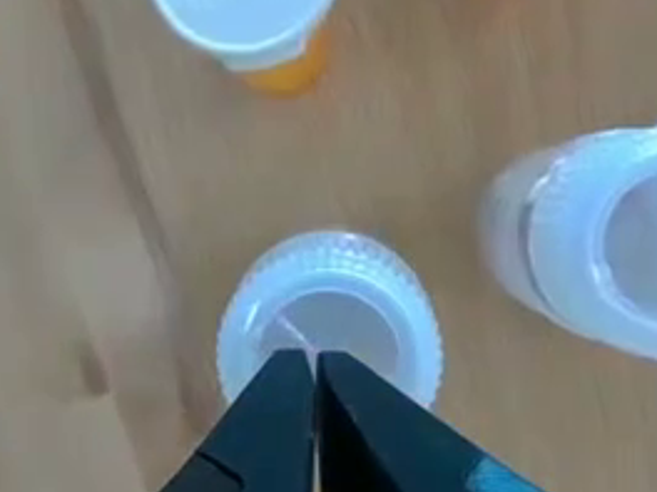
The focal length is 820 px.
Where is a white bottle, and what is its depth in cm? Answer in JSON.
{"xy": [640, 239], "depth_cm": 11.7}
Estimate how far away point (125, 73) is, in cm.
17.7
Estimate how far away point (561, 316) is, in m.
0.121
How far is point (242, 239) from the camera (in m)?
0.176
